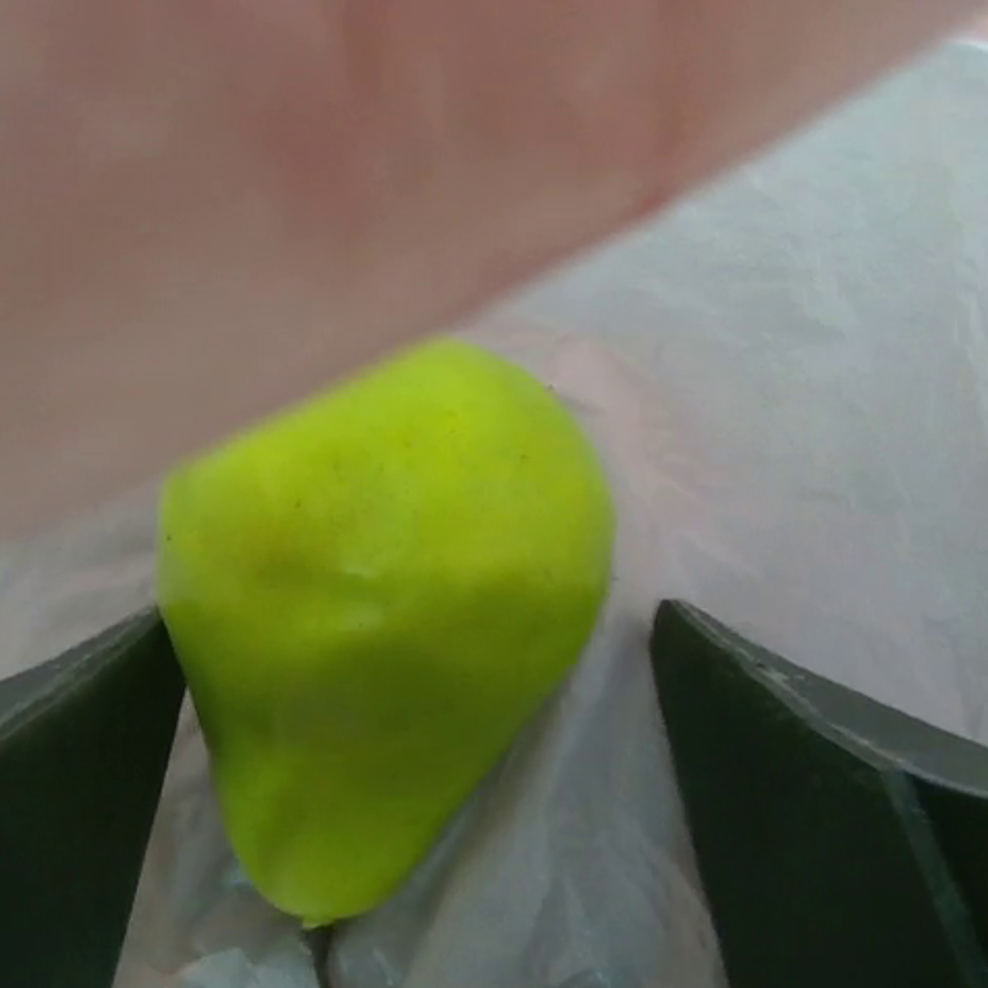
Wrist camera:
What's the actual width across the glossy yellow-green fruit located at x=387, y=561? Use centimetres. Roughly is fine. Tell me briefly.
roughly 7 centimeters
Please tell me the depth of the glossy yellow-green fruit located at x=387, y=561 as seen from the camera. Use centimetres. Roughly is fine. Tell me briefly.
I'd estimate 11 centimeters.
How far is the bag located at x=833, y=378 from where the picture was taken? Use centimetres. Roughly is fine. Tell me briefly.
Approximately 19 centimeters.
